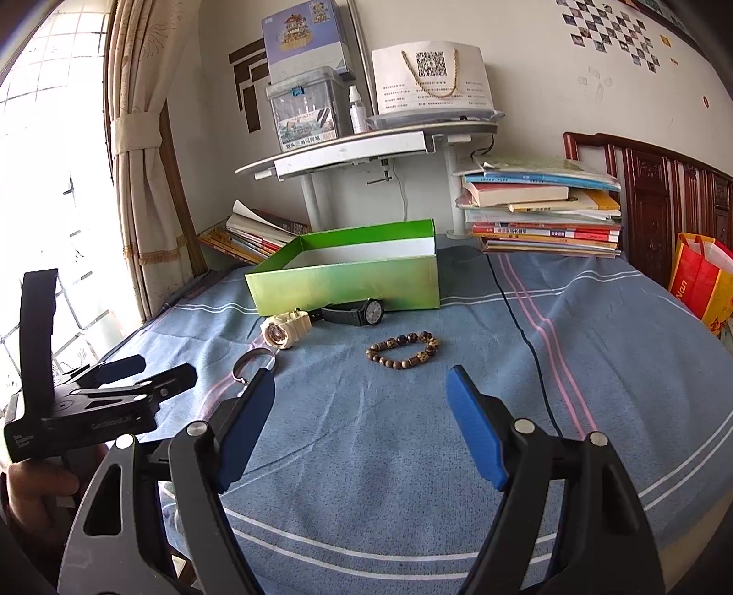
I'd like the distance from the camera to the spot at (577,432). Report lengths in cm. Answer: 15.0 centimeters
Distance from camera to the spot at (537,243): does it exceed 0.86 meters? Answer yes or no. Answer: no
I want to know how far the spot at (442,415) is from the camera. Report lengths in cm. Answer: 20.7 centimeters
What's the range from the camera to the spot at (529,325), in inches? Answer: 11.1 inches
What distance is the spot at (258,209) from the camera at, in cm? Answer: 76.0 centimeters
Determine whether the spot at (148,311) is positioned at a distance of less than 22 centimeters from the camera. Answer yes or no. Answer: no
